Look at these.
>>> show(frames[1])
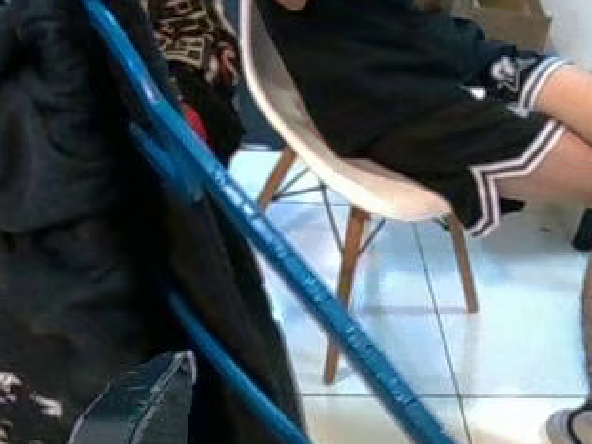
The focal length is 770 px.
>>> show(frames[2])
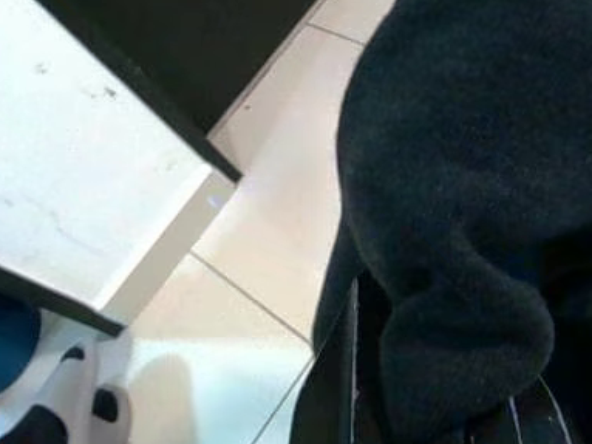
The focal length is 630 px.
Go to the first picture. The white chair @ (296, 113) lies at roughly 121.0 centimetres from the camera.
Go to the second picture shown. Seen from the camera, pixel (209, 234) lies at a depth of 121.5 centimetres.
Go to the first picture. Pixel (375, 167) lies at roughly 113.7 centimetres from the camera.
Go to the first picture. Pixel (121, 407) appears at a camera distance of 9.1 centimetres.
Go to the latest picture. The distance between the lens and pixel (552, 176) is 6.6 centimetres.
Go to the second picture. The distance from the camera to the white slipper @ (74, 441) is 101.0 centimetres.
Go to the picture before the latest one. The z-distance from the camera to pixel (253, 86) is 120.9 centimetres.
